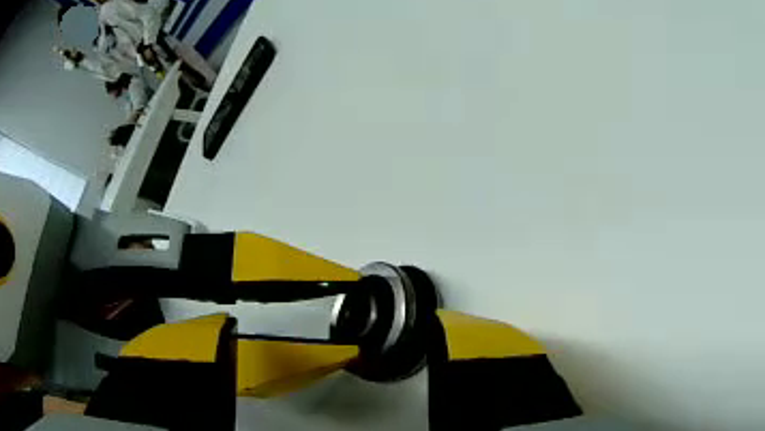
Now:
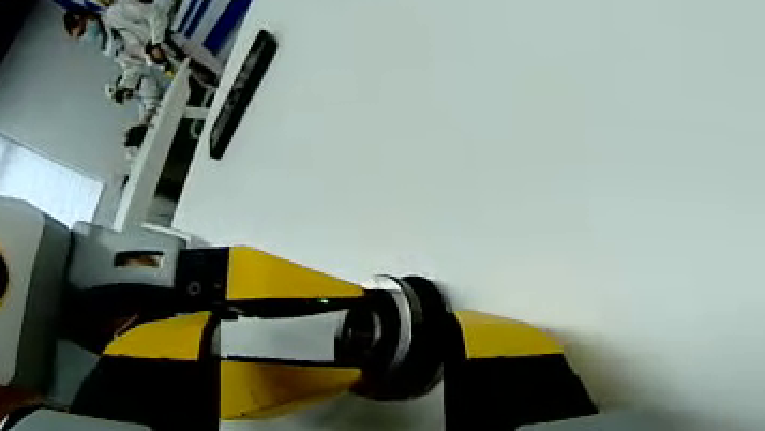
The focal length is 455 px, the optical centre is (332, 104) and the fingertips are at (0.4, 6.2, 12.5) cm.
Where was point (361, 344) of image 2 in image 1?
[356, 325]
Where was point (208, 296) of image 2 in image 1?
[214, 279]
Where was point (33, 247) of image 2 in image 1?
[39, 226]
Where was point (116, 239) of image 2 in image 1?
[120, 223]
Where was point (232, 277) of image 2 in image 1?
[237, 261]
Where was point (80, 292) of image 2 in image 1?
[81, 273]
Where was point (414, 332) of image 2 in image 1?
[407, 316]
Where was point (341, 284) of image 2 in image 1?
[341, 269]
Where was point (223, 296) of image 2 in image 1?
[229, 279]
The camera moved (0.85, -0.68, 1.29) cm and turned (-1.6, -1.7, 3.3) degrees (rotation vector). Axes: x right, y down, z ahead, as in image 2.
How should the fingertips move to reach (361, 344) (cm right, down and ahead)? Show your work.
Match in image 1: (356, 325)
Lens distortion: too large to triangulate
Estimated depth ≈ 13.1 cm
Right of the camera ≈ 0.9 cm
Down from the camera ≈ 7.7 cm
Offset = (right, down, depth) - fingertips = (0.9, 7.7, 13.1) - (0.4, 6.2, 12.5) = (0.5, 1.5, 0.6) cm
Between the fingers? maybe
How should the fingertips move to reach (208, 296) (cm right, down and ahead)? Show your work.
Match in image 1: (214, 279)
Lens distortion: too large to triangulate
Estimated depth ≈ 14.6 cm
Right of the camera ≈ -4.4 cm
Down from the camera ≈ 6.8 cm
Offset = (right, down, depth) - fingertips = (-4.4, 6.8, 14.6) - (0.4, 6.2, 12.5) = (-4.8, 0.6, 2.1) cm
Between the fingers? no
